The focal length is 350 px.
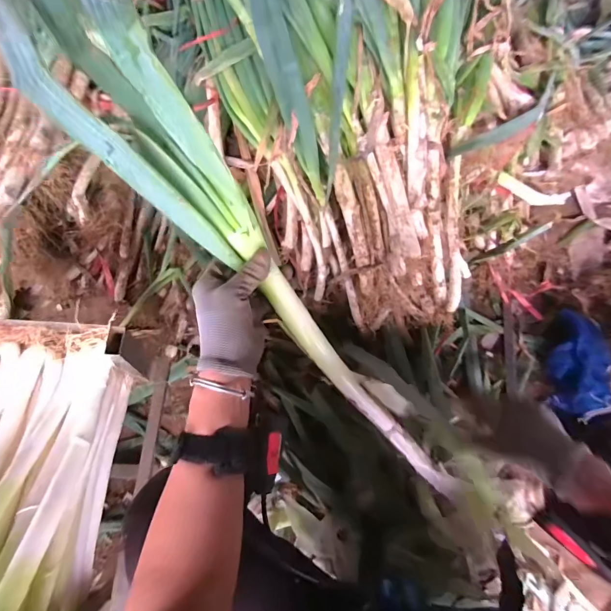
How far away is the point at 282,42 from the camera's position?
0.571m

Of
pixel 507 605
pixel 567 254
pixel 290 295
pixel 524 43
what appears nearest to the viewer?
pixel 290 295

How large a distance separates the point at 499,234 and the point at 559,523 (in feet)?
2.083

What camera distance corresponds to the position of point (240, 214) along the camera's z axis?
1.084 feet

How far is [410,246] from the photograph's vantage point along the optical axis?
0.598m

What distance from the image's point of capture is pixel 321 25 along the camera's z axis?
55.9 centimetres

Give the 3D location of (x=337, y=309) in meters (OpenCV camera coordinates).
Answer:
(0.070, 0.008, 0.800)

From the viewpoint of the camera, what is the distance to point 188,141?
0.297 metres

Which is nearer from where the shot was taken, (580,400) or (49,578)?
(49,578)

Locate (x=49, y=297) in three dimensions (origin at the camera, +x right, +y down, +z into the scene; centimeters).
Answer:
(-56.9, -1.9, 75.9)

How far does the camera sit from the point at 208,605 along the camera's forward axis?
25.2cm

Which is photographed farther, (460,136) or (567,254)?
(567,254)

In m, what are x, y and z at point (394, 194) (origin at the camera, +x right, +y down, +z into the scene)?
(0.152, -0.190, 0.606)

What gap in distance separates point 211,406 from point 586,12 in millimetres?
1633

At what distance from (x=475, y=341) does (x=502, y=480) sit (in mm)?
288

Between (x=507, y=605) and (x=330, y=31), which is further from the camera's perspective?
(x=330, y=31)

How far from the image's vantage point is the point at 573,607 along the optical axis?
65.2cm

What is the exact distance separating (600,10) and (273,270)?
4.995 ft

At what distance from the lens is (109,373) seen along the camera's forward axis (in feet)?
1.558

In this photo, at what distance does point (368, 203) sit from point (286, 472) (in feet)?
1.654

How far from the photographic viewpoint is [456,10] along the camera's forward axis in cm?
59.5

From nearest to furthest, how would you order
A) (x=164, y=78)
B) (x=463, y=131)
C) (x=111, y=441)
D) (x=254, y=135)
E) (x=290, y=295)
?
(x=164, y=78), (x=290, y=295), (x=111, y=441), (x=463, y=131), (x=254, y=135)

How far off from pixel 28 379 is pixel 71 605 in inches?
11.42
